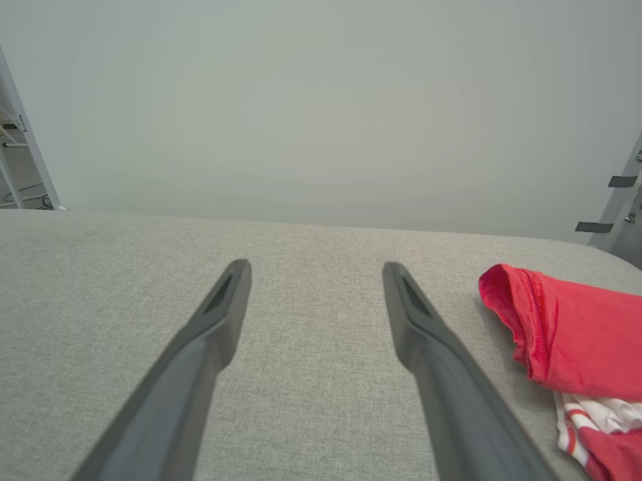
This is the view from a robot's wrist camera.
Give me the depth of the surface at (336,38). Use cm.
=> 52.7
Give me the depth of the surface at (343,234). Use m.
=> 0.433
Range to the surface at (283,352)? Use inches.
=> 9.8
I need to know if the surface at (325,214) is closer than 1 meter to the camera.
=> yes
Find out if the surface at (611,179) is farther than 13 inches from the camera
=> yes
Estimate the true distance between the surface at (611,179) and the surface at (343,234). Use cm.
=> 52.1
